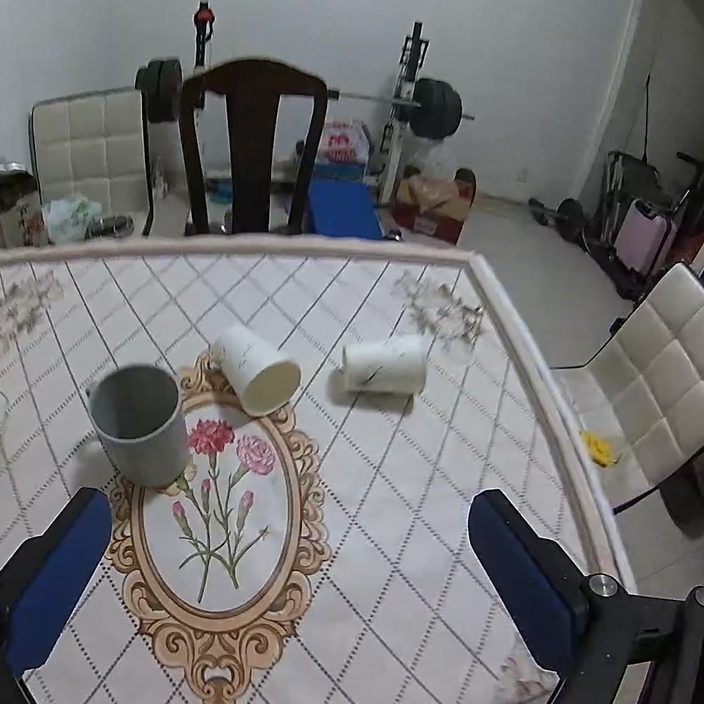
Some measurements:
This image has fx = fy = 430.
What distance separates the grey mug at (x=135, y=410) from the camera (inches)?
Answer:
15.6
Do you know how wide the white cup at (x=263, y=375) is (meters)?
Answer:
0.065
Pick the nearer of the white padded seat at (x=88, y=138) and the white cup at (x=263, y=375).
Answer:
white cup
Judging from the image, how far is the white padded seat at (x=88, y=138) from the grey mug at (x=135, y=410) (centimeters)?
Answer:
120.0
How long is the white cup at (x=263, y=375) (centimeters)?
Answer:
10.4
